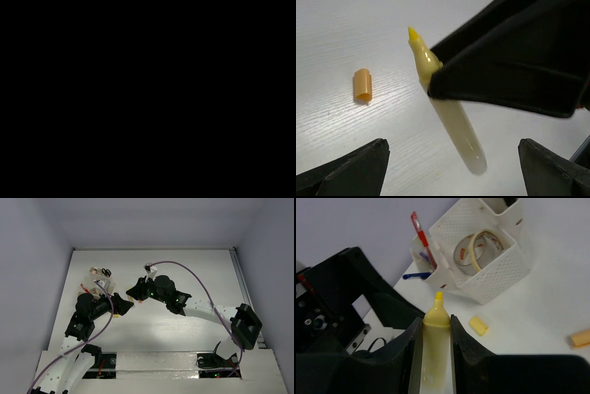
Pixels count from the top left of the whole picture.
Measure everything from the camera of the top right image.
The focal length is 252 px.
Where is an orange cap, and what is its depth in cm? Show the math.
Pixel: (362, 84)
Edges: (362, 68), (362, 103)
Size in pixels = 103 - 68 = 35 px
Real size ~ 4.9 cm
Depth = focal length * real size / size in pixels = 252 * 4.9 / 35 = 35.3 cm
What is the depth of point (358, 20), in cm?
39.1
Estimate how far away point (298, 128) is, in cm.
29.7
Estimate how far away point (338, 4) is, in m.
0.383
